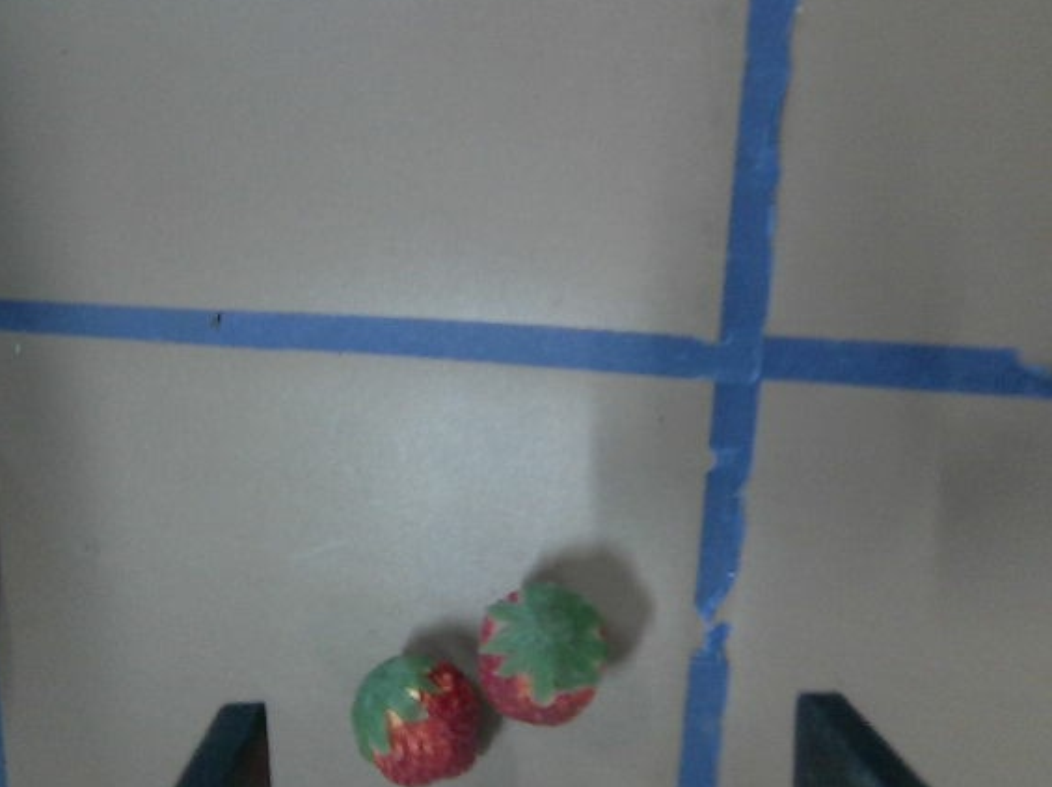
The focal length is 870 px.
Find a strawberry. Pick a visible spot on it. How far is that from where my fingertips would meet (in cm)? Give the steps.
Where the fingertips would meet: at (526, 717), depth ≈ 16.0 cm
Strawberry: at (414, 711), depth ≈ 21.1 cm
Forward = object depth - fingertip depth = 21.1 - 16.0 = 5.1 cm
Right of the fingertips ≈ -2.3 cm
Down from the fingertips ≈ 1.7 cm
Straight-line distance = sqrt(forward^2 + right^2 + down^2) = sqrt(5.1^2 + (-2.3)^2 + 1.7^2) = 5.8 cm
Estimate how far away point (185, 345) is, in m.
0.244
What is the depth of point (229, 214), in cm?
23.1
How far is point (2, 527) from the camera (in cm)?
28.0
